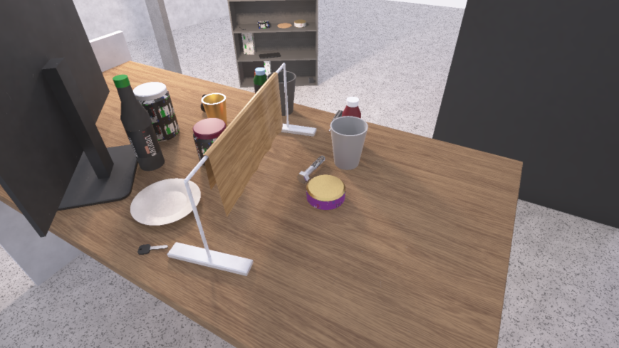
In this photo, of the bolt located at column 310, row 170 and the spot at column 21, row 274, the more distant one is the spot at column 21, row 274.
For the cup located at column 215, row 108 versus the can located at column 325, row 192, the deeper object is the cup.
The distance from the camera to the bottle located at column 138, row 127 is 780 mm.
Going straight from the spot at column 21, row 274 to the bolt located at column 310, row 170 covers 1381 mm.
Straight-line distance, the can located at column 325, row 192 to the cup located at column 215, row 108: 418 mm.
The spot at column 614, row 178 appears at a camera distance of 1453 mm.
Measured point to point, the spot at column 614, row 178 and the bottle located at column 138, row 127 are 1784 mm apart.
